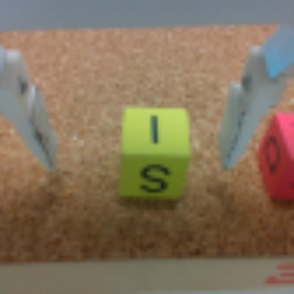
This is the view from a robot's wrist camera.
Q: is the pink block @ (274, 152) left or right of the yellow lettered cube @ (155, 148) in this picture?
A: right
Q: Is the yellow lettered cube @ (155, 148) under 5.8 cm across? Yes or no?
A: Yes.
